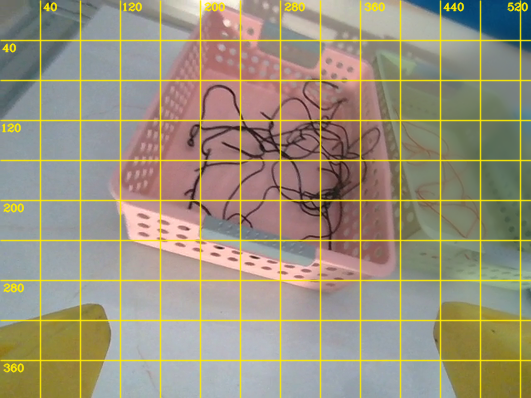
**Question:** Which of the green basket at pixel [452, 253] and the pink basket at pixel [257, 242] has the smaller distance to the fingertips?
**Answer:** the pink basket

